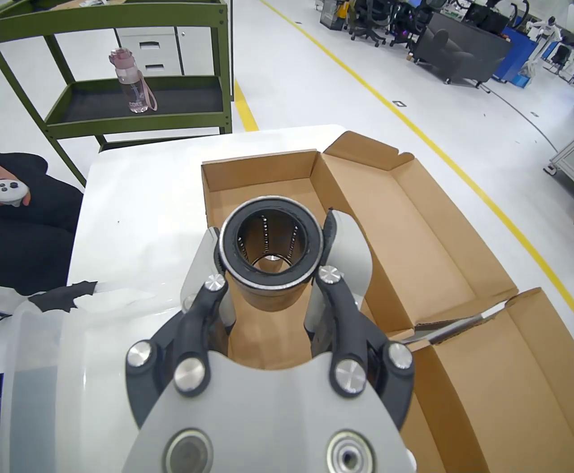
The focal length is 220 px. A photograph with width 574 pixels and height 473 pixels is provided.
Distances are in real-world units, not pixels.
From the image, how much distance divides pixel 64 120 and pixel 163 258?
34.19 inches

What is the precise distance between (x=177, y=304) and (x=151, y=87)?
1044 millimetres

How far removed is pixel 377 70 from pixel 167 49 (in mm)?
2196

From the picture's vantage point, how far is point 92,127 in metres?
0.715

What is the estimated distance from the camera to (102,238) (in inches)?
13.42

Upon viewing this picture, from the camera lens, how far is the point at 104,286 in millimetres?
209

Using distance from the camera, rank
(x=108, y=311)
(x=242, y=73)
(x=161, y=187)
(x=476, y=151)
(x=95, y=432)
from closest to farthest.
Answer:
(x=95, y=432) < (x=108, y=311) < (x=161, y=187) < (x=476, y=151) < (x=242, y=73)

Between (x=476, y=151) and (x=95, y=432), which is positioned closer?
(x=95, y=432)

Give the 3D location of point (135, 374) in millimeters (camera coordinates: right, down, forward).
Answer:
(-43, 45, 61)

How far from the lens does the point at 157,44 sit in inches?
54.56

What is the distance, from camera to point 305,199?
407 millimetres

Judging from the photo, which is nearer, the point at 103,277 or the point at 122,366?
the point at 122,366

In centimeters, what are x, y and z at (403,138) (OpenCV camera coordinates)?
(97.4, -68.8, 163.3)

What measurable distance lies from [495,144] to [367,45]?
2.223m

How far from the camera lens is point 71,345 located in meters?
0.254

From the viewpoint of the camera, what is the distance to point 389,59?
8.724ft

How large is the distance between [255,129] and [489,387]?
1.610 meters

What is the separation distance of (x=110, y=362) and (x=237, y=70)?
7.927 feet

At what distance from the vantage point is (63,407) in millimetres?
219

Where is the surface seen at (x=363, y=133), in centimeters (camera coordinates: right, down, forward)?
(63.3, -70.5, 160.3)

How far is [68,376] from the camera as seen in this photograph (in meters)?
0.236

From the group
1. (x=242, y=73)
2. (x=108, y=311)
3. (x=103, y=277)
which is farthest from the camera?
(x=242, y=73)

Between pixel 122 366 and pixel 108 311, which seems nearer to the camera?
pixel 122 366
